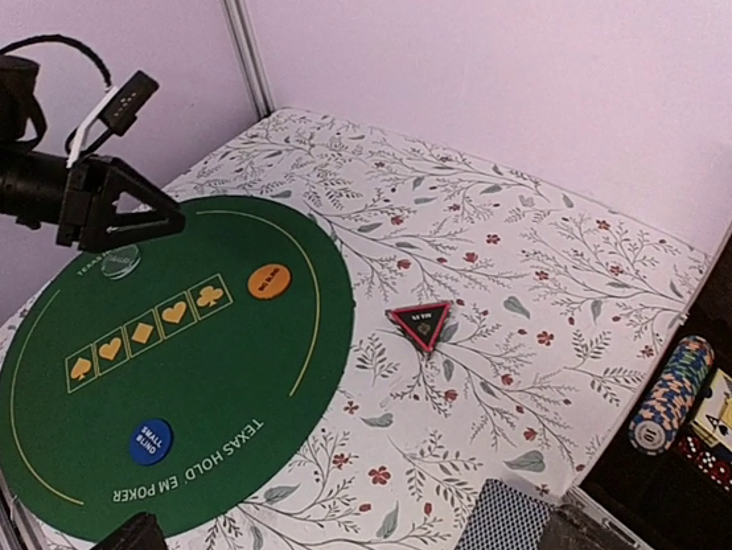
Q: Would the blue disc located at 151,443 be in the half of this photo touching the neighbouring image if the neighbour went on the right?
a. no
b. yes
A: a
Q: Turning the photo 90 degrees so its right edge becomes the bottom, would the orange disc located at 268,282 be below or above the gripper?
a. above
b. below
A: a
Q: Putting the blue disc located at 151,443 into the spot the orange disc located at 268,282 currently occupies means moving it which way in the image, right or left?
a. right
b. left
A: a
